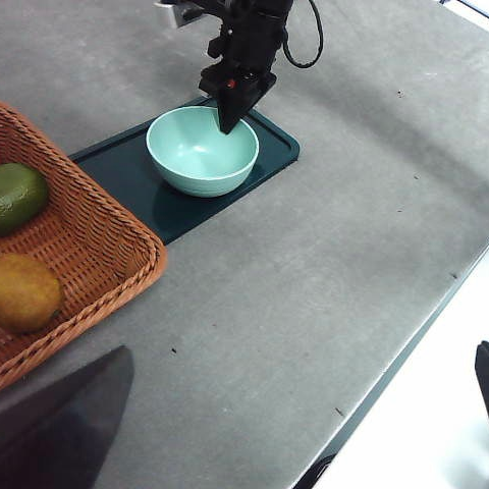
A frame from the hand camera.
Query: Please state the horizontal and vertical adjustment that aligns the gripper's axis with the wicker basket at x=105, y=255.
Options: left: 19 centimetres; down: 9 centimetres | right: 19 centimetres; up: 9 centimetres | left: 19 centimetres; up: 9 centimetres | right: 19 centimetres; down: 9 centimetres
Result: left: 19 centimetres; down: 9 centimetres
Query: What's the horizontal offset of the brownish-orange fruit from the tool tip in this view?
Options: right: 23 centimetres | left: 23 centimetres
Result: left: 23 centimetres
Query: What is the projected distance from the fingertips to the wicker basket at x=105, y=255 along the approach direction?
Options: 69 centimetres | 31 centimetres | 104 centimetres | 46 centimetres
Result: 31 centimetres
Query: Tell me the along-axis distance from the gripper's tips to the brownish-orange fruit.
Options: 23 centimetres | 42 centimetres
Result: 23 centimetres
